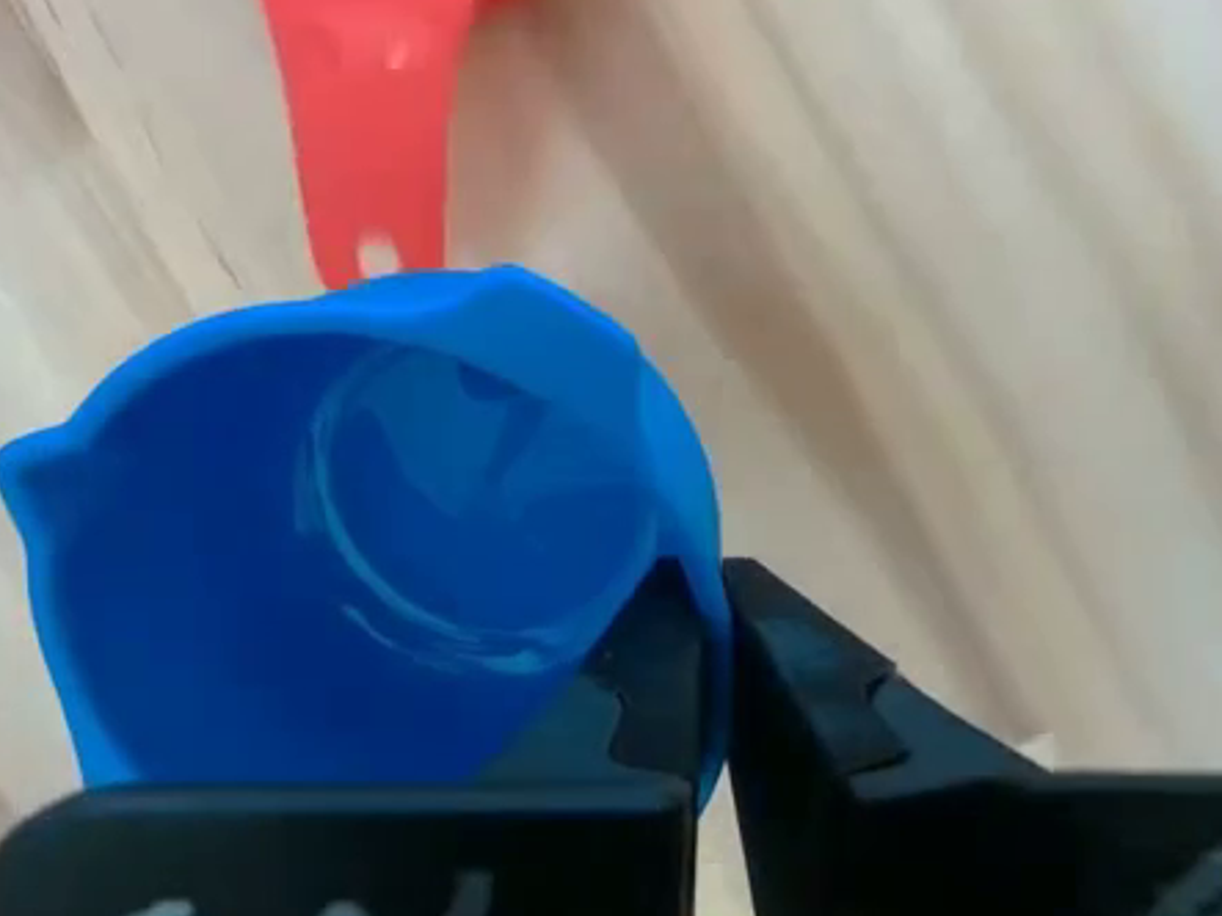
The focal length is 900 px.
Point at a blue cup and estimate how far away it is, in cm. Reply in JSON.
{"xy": [354, 503], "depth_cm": 13.5}
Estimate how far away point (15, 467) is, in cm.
9.4
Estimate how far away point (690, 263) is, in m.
0.219
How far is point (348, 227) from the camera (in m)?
0.190
